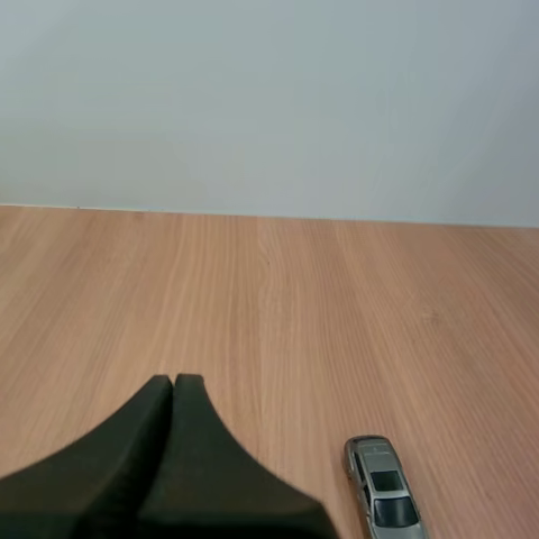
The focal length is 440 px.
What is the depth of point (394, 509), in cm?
20.2
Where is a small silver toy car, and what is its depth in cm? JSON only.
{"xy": [380, 494], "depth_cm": 20.7}
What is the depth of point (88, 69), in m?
0.407
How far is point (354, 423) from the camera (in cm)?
26.4
